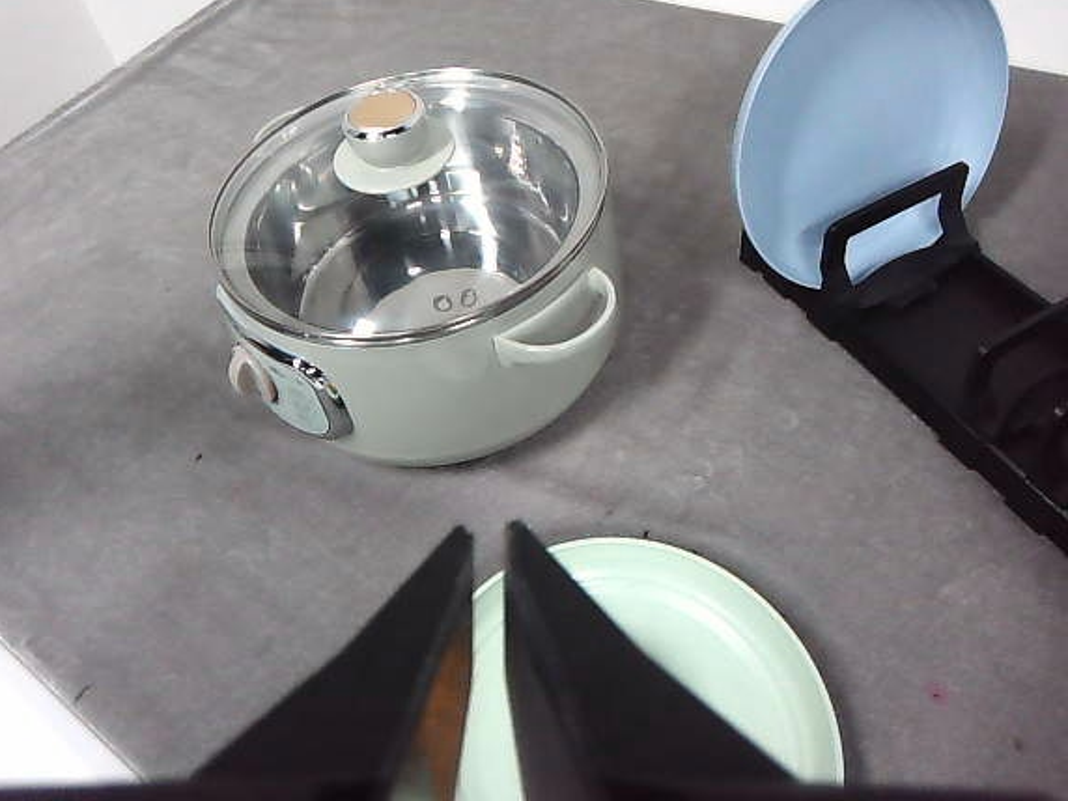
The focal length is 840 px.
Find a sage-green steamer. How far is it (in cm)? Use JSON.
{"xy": [454, 411], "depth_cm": 47.2}
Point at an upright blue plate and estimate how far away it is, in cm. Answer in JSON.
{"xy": [872, 92], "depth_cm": 52.9}
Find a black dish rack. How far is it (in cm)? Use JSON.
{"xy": [956, 335], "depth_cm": 53.1}
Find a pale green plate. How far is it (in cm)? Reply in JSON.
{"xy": [714, 654], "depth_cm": 43.1}
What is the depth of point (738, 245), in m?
0.619
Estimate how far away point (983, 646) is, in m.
0.420
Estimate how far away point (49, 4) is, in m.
1.459
